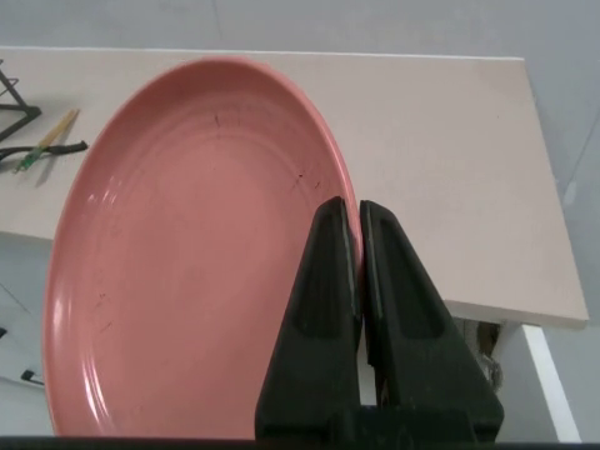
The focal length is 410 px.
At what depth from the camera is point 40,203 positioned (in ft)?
1.86

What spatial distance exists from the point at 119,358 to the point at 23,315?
690 millimetres

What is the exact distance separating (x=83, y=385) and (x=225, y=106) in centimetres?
15.7

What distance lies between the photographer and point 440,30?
0.70 meters

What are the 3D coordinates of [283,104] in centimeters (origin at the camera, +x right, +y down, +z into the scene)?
(-0.7, -4.9, 16.6)

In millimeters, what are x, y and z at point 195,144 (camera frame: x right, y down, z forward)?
(-51, -40, 204)

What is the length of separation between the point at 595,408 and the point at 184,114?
43.37 inches

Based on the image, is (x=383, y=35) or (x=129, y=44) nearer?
(x=383, y=35)

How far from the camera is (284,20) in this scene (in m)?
0.78

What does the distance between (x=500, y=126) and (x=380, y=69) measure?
266mm

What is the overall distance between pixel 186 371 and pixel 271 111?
12.0 centimetres

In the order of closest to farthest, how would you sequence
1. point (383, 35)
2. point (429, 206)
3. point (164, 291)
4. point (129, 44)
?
point (164, 291) → point (429, 206) → point (383, 35) → point (129, 44)

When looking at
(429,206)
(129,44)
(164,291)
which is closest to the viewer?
(164,291)

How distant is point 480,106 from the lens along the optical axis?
24.21 inches

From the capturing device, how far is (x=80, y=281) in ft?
0.76

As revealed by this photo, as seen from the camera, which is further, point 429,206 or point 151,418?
point 429,206

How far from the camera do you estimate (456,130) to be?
581 millimetres

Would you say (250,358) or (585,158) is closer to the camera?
(250,358)

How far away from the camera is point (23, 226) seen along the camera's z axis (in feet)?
1.77

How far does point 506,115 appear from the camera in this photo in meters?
0.58

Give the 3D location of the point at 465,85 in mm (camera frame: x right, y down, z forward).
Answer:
(279, -235, 669)

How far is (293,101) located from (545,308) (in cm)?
31.7

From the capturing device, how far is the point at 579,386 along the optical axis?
3.019 ft
